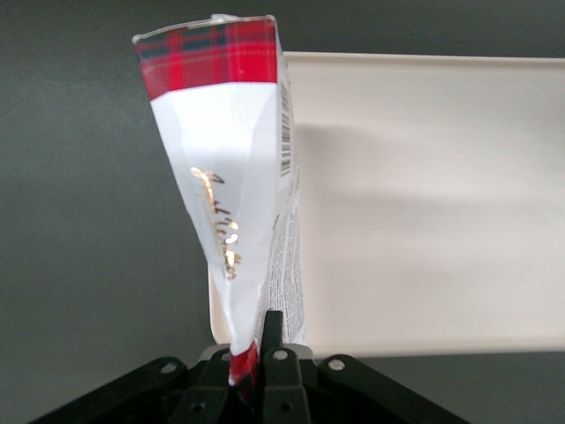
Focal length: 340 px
Which one is less deep in the scene, pixel (x=46, y=160) or pixel (x=281, y=214)?
Pixel (x=281, y=214).

depth of pixel (x=389, y=21)
(in mm)
290 millimetres.

If I drew a straight line from pixel (x=221, y=309) to pixel (x=389, y=21), how long would it be? (in mm)
293 millimetres.

Kindly provide the distance between pixel (x=46, y=160) and pixel (x=207, y=122). (in mm)
266 millimetres.

Which is at a greater distance from the camera, pixel (x=207, y=122) or pixel (x=270, y=303)?
Pixel (x=270, y=303).

Out of pixel (x=221, y=309) and pixel (x=276, y=177), which one is the farther away?
Pixel (x=221, y=309).

